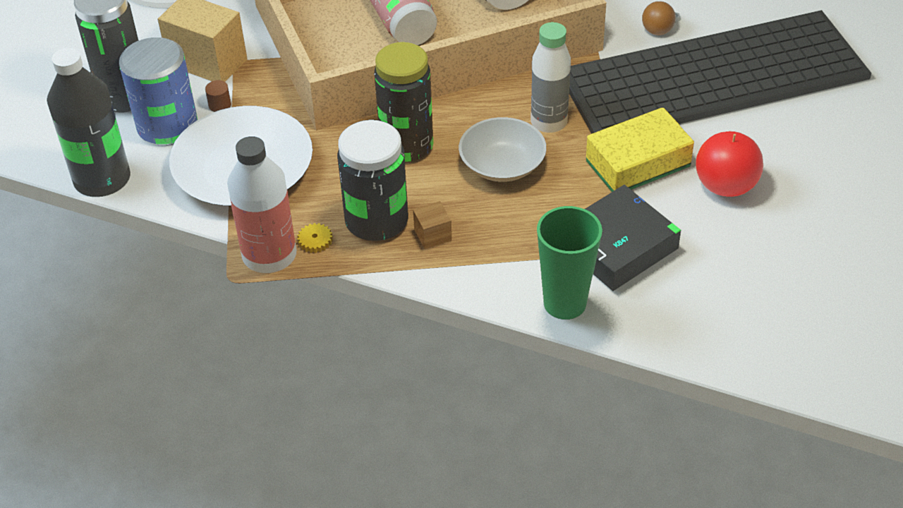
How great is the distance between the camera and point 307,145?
1603 millimetres

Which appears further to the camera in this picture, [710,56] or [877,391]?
[710,56]

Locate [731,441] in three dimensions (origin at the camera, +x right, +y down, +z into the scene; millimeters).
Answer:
(482, 322, 2369)

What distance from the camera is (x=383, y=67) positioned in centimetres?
152.0

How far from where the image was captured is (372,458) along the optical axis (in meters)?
2.362

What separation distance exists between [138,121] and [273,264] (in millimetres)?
274

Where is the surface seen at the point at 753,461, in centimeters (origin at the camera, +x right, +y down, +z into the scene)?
(51.2, 35.2, 234.2)

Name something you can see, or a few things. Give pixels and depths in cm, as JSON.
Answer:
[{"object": "jar", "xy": [405, 96], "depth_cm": 153.1}]

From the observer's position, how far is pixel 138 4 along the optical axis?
5.989 feet

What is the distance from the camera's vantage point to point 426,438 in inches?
93.98

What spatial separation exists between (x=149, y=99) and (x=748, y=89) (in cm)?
71.0

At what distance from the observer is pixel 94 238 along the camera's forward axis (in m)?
2.721

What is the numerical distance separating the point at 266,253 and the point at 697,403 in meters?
1.167

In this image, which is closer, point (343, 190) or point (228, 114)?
point (343, 190)

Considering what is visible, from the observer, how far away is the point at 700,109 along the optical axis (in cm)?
164.2

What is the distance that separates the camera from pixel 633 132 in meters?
1.579

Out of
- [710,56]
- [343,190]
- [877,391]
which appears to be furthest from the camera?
[710,56]

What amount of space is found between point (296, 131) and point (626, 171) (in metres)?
0.389
